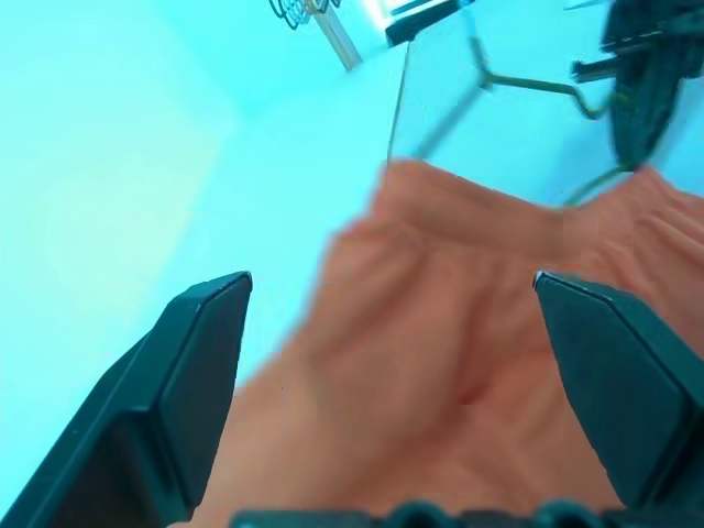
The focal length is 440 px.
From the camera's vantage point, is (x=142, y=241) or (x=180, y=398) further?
(x=142, y=241)

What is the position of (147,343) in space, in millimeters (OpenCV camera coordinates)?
(-33, 13, 70)

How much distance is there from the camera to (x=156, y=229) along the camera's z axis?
738 millimetres

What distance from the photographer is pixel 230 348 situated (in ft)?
0.293

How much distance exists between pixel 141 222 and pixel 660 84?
703 millimetres

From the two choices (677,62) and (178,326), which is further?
(677,62)

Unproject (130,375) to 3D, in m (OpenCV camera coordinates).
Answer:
(-0.033, 0.017, 0.065)

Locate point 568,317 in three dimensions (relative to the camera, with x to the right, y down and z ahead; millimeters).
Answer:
(47, 12, 93)

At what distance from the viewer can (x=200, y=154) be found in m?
0.845

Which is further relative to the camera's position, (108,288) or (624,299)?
(108,288)

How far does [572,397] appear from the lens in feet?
0.294

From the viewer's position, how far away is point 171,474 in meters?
0.067

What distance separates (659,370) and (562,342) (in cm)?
3.0

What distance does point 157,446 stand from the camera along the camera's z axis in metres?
0.063

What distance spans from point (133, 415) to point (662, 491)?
7.9cm

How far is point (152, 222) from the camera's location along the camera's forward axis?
734 millimetres

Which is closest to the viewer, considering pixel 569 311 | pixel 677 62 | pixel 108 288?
pixel 569 311

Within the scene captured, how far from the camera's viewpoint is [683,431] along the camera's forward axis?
6.1 cm

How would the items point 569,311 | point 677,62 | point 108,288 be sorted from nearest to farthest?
point 569,311 → point 677,62 → point 108,288

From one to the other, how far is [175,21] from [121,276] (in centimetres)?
54.0

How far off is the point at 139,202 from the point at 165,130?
0.159 metres

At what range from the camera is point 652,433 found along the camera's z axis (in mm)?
67

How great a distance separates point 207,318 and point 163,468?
0.081ft
